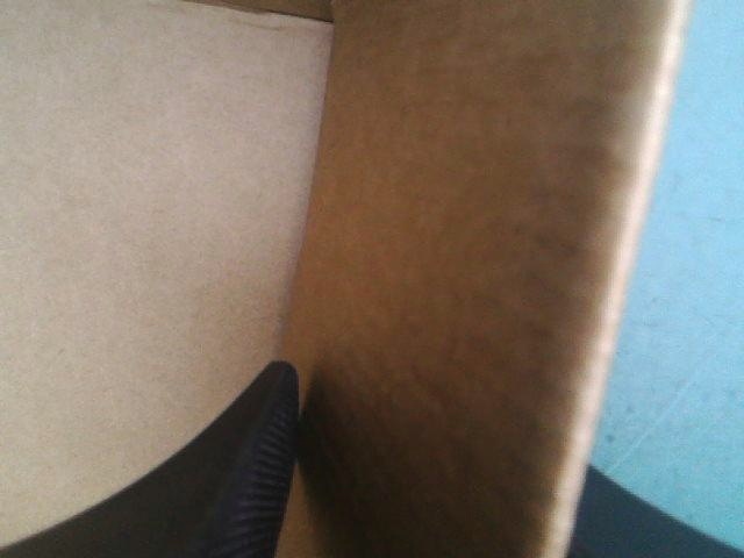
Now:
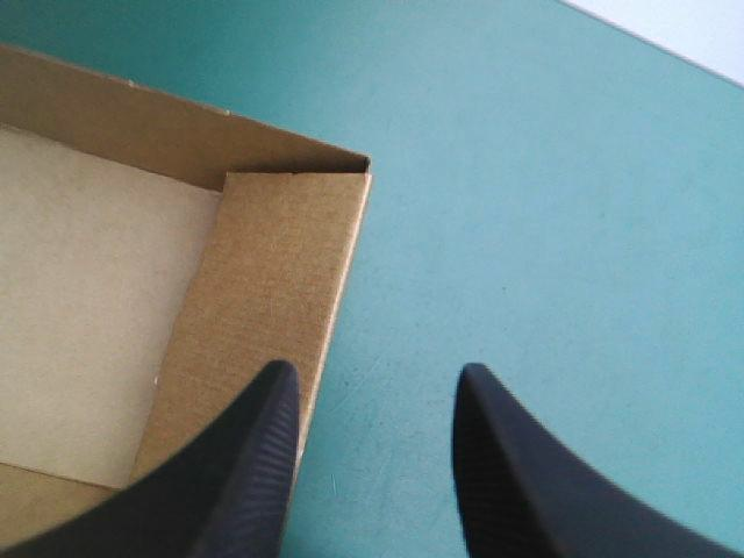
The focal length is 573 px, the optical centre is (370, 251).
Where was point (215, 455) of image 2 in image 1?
on the gripper
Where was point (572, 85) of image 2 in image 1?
out of view
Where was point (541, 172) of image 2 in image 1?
out of view
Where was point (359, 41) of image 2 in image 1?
out of view
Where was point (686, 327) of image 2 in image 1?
out of view
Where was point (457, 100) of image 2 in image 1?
out of view
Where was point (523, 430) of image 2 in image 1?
on the gripper
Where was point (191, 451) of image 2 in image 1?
on the gripper
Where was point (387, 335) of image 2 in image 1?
[684, 317]
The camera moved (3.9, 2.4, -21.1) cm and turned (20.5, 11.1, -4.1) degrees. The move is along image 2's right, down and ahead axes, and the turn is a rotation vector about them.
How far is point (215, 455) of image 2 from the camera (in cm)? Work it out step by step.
Match in image 1: it moves with the camera, so can't triangulate
Depth ≈ 8.2 cm
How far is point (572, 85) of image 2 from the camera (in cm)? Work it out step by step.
Match in image 1: out of view, so can't triangulate
Depth ≈ 40.9 cm
